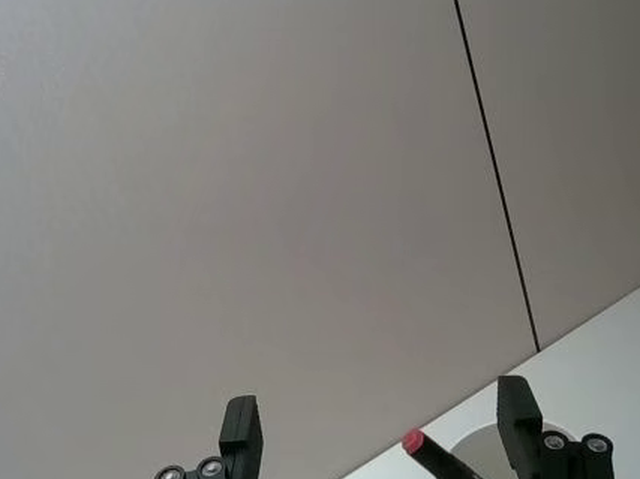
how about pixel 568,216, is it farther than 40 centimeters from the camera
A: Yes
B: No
A
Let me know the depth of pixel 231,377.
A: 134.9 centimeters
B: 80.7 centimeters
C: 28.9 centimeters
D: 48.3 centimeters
D
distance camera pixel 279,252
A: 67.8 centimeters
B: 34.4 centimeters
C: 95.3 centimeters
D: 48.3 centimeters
D
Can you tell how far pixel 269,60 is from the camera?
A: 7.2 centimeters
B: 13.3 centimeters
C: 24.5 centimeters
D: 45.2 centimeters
D
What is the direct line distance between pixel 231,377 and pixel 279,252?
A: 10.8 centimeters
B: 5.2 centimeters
A
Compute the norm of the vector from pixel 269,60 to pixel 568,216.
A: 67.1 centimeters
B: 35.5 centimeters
B
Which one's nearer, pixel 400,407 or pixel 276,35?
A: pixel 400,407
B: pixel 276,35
B
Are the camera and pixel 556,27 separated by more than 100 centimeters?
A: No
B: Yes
A
